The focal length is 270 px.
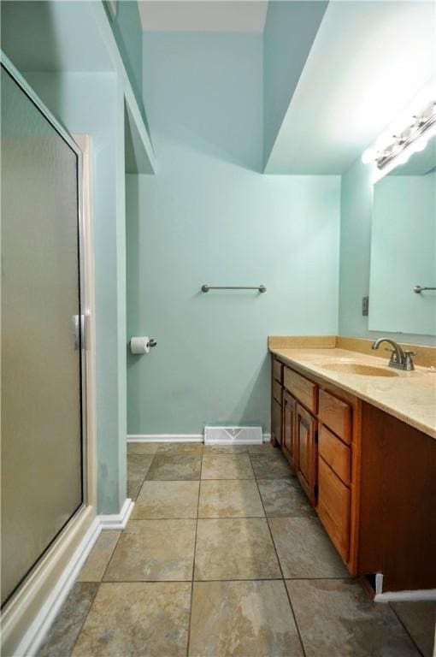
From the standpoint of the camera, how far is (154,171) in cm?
202

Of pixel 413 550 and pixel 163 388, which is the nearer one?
pixel 413 550

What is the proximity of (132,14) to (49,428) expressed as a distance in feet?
7.71

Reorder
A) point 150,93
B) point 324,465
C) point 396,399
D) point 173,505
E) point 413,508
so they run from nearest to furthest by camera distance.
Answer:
point 396,399 < point 413,508 < point 324,465 < point 173,505 < point 150,93

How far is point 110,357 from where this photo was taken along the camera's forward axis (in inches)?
48.9

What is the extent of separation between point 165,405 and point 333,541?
1.38 meters

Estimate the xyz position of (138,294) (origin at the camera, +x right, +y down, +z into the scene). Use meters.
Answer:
(-0.60, -0.26, 2.08)

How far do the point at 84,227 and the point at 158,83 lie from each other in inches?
63.1

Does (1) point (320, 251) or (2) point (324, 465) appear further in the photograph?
(1) point (320, 251)

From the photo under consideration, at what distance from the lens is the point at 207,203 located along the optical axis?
2.07 m

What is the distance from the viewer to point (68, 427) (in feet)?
3.58

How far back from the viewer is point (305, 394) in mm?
1388

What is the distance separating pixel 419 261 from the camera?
133 centimetres

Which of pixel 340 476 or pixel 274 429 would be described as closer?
pixel 340 476

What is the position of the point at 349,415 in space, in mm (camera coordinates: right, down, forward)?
(459, 304, 959)

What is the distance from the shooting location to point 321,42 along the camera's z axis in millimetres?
1050

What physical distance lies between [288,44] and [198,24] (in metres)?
1.03

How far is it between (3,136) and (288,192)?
181 centimetres

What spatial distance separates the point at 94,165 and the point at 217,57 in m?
1.60

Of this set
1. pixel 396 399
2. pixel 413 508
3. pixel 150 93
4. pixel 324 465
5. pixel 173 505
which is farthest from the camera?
pixel 150 93

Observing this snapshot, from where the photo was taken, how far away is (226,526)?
4.09 ft

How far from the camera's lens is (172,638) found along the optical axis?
801 mm

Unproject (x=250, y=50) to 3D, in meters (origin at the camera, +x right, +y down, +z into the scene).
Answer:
(0.24, -2.04, 2.02)
